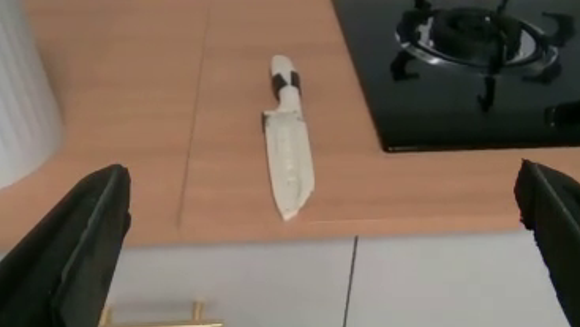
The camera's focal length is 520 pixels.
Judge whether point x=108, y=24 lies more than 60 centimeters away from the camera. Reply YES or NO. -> YES.
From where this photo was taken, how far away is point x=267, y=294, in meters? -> 0.545 meters.
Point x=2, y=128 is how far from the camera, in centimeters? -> 45.3 centimeters.
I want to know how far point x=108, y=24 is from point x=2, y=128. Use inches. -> 14.0 inches.
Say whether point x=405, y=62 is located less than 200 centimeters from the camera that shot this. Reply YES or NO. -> YES.
